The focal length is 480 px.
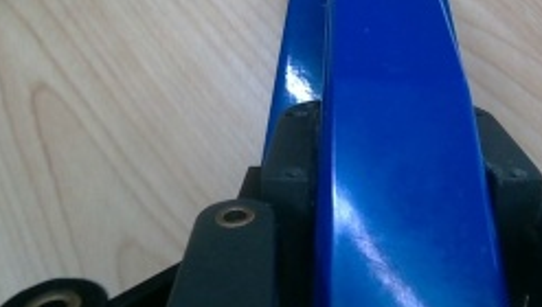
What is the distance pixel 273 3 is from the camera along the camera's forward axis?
15.8cm

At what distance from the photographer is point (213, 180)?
13.3cm

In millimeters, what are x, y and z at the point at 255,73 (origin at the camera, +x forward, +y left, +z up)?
(146, 4, 25)

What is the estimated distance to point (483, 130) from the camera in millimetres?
84

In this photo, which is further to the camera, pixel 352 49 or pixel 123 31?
pixel 123 31

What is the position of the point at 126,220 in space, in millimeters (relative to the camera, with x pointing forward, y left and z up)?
(131, 36, -17)

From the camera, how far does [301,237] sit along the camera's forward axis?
7.6 cm

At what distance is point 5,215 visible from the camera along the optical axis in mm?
135

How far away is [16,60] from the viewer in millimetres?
158

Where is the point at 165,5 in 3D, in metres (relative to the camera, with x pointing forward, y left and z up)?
(0.162, 0.034, 0.049)

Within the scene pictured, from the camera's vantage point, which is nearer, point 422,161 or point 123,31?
point 422,161

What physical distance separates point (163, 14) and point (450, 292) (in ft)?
0.434

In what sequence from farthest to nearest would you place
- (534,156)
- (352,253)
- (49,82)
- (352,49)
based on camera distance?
1. (49,82)
2. (534,156)
3. (352,49)
4. (352,253)

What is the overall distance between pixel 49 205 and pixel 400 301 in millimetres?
104

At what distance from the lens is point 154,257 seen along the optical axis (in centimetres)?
12.5

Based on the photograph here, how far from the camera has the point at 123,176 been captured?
0.446 feet

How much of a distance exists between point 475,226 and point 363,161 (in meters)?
0.019

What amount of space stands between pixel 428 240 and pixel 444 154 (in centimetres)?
1.5

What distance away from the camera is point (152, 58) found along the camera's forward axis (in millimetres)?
153

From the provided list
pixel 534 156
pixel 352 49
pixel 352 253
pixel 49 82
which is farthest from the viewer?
pixel 49 82

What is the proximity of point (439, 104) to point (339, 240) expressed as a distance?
3.1 cm

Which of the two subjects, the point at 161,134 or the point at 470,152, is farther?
the point at 161,134

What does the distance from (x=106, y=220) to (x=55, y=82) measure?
1.94 inches
